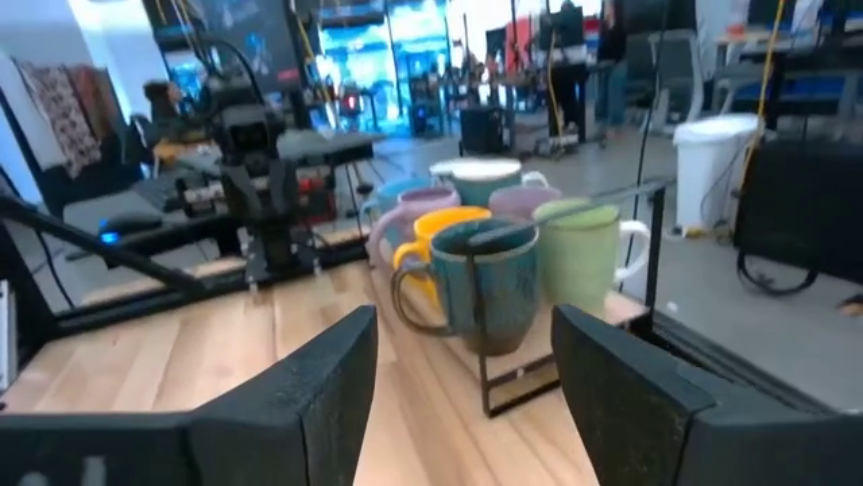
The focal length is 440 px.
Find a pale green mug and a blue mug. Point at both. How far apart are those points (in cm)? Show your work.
Pale green mug: pixel (580, 238), depth ≈ 41.6 cm
Blue mug: pixel (504, 258), depth ≈ 35.6 cm
Difference in the image plane ≈ 8.4 cm
Depth difference = 41.6 - 35.6 = 6.0 cm
Total distance = √(difference in the image plane² + depth difference²) = √(8.4² + 6.0²) = 10.3 cm
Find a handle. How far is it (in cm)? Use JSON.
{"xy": [634, 228], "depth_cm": 44.2}
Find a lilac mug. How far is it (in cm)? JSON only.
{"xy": [424, 200], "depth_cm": 58.9}
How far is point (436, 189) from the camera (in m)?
0.600
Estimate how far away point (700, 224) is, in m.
2.494
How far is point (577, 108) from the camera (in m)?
4.192
